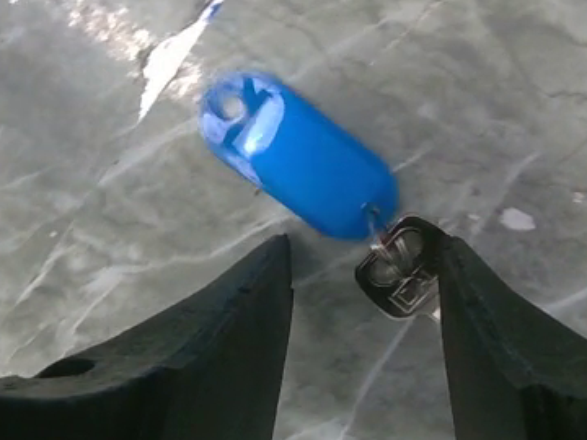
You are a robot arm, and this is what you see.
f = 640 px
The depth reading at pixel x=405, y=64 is 138 millimeters.
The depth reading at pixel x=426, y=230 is 150 millimeters.
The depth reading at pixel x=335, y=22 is 136 millimeters.
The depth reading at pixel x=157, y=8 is 140 millimeters.
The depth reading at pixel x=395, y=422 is 170 millimeters.
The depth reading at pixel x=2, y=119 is 152 millimeters.
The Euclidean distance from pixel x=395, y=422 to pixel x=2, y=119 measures 120 millimeters.
